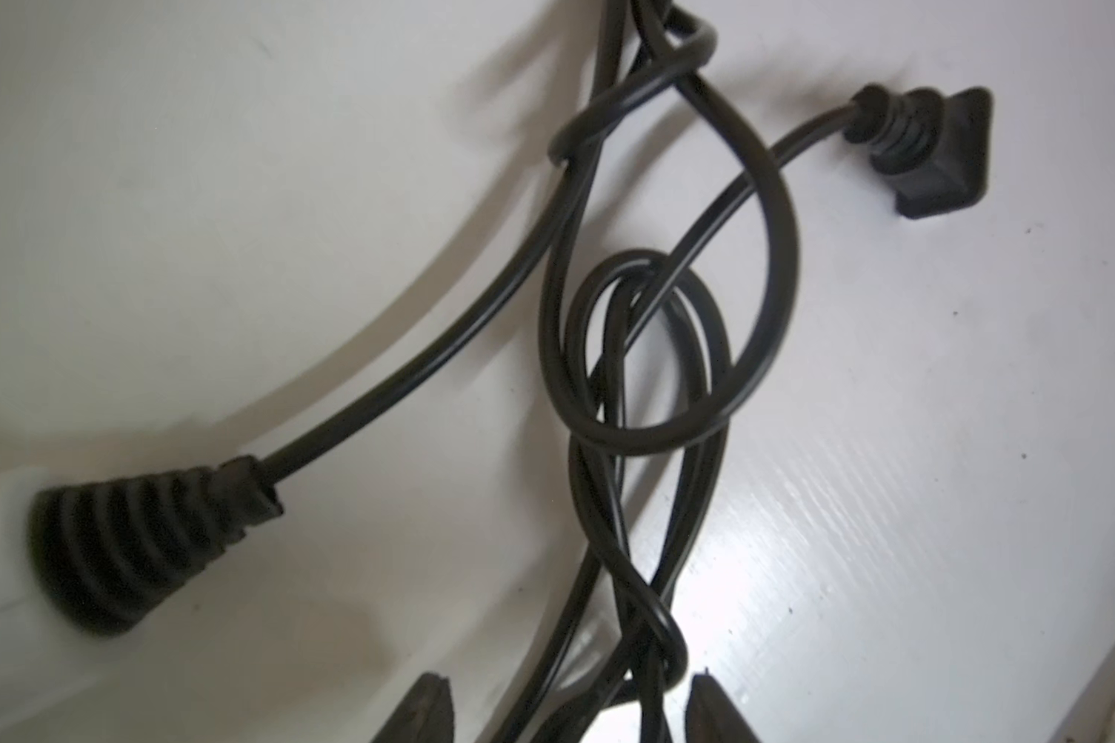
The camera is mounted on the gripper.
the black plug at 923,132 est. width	0.029m
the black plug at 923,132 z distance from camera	0.120m
